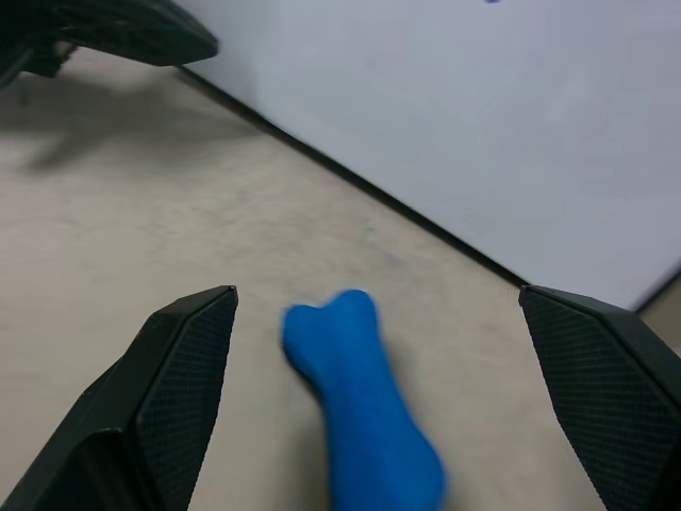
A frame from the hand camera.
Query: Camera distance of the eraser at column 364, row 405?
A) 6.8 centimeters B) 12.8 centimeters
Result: B
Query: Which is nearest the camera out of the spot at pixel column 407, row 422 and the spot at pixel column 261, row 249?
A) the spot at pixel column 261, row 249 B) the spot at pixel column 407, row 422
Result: B
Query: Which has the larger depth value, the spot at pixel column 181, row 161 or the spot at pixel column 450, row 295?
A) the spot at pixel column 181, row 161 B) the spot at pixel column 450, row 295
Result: A
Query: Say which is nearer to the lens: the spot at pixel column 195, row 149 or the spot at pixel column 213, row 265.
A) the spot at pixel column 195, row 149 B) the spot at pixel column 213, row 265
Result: B
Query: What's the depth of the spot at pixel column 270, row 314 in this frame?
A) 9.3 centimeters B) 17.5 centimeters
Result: B
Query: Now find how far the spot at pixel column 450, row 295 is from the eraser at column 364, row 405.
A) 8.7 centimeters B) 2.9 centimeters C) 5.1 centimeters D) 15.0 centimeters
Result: A
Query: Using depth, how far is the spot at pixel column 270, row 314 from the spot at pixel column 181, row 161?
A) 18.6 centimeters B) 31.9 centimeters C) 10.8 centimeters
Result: C
